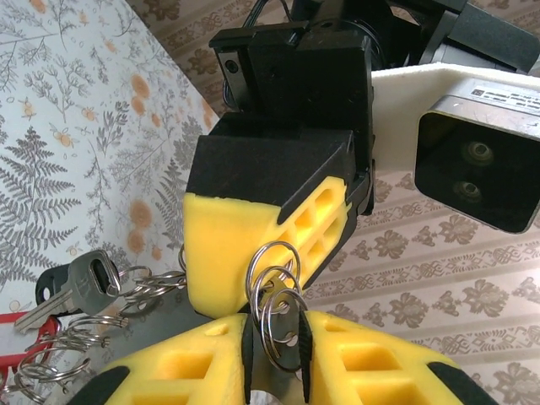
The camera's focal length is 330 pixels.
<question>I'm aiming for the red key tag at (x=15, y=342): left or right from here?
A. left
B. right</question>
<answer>A. left</answer>
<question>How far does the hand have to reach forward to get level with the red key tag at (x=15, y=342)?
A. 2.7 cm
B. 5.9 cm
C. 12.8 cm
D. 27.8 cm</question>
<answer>C. 12.8 cm</answer>
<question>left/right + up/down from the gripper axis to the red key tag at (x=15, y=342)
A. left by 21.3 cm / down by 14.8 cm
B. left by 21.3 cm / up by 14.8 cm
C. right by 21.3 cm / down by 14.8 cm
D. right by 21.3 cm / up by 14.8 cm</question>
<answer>A. left by 21.3 cm / down by 14.8 cm</answer>
